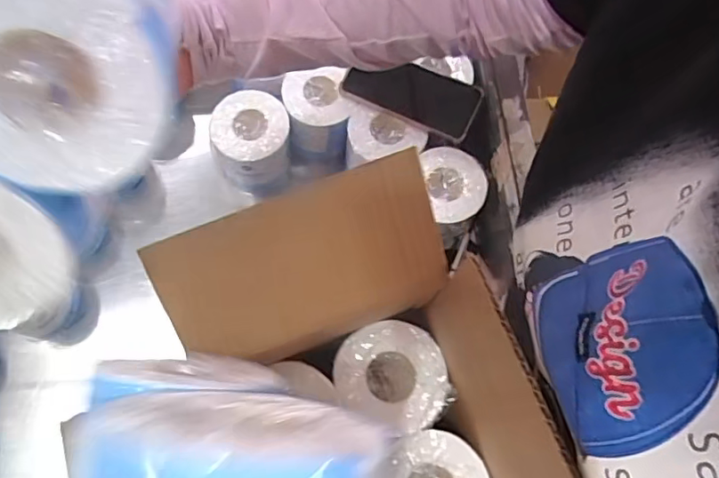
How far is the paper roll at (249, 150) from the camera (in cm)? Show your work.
Edge pixels: (253, 89), (253, 196)
Actual size ~ 14.2 cm
Apparent size = 196 - 89 = 107 px
Focal length ~ 540 px
Distance = focal length * actual size / apparent size = 540 * 14.2 / 107 = 71.7 cm
